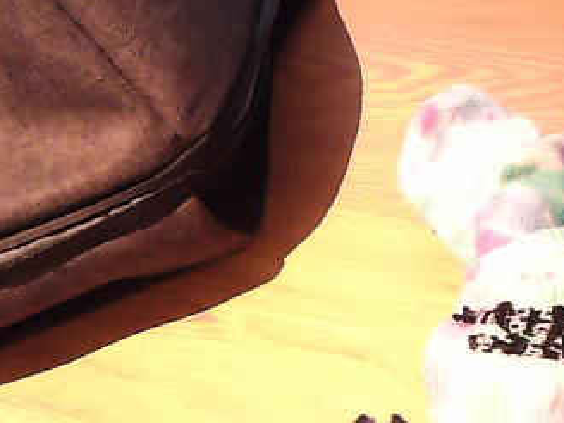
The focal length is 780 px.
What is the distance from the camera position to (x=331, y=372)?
349mm

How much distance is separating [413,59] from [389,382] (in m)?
0.225

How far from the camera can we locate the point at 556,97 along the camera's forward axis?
0.417 m

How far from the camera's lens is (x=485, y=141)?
1.193 ft

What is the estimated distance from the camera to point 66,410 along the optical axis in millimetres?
390

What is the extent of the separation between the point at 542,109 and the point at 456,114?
62mm

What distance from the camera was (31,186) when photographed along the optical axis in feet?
1.156

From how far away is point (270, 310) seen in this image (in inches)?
15.21

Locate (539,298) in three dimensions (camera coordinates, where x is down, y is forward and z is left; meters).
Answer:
(0.032, 0.281, -0.096)

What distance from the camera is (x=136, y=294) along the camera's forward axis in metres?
0.426

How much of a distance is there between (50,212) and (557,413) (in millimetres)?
228

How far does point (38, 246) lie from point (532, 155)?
0.219m

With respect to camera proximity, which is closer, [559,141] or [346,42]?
[559,141]

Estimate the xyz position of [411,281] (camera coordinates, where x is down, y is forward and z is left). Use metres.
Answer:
(0.033, 0.368, -0.062)

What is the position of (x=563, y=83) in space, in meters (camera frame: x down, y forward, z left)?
(-0.071, 0.422, -0.155)

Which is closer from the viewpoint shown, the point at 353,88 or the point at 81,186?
the point at 81,186

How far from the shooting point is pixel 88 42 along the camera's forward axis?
14.01 inches

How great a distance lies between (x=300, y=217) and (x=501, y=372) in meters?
0.182

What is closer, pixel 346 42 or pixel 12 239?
pixel 12 239

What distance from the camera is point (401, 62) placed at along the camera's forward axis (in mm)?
482

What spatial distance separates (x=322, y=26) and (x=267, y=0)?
11.4 centimetres
